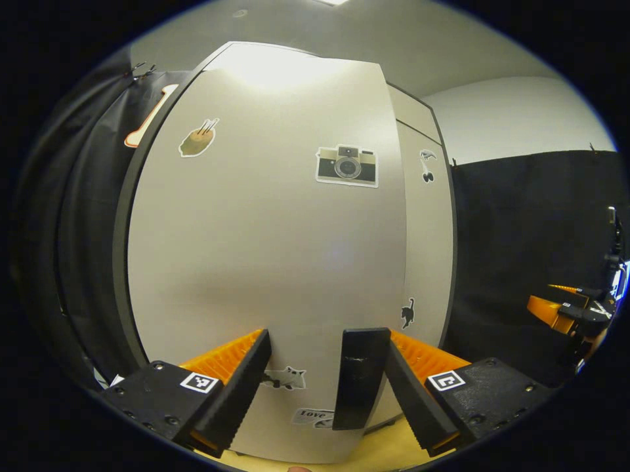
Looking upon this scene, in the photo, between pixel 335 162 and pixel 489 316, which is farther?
pixel 489 316

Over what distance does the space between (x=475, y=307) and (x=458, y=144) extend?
1.706m

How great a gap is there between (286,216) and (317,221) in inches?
0.79

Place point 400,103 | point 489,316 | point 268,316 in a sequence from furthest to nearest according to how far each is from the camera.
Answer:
point 489,316, point 400,103, point 268,316

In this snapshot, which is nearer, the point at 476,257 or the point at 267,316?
the point at 267,316

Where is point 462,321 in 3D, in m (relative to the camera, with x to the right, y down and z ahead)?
(0.686, 0.451, 0.719)

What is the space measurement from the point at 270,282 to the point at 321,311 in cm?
3.9

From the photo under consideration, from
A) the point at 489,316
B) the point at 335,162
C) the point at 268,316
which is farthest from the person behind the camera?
the point at 489,316

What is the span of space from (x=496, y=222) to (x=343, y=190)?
103.9cm

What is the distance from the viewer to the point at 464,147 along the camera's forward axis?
142.2 cm

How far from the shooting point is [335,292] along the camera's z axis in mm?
129

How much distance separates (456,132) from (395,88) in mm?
1835

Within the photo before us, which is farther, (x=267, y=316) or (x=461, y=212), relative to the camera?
(x=461, y=212)

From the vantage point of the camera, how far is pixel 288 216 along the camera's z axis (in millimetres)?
132

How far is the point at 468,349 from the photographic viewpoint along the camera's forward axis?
0.700 m

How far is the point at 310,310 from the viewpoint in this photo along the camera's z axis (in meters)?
0.125

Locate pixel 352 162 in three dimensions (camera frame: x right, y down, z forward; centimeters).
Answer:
(2.7, -6.1, 14.3)

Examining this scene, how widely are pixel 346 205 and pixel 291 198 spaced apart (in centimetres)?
3.7

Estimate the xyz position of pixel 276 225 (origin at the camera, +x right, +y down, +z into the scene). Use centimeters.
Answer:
(-2.4, -0.7, 13.0)

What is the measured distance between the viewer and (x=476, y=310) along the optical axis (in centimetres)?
70.1

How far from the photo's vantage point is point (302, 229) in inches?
5.19

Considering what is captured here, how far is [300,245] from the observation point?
5.13 inches

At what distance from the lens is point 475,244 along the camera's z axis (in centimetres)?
71.1
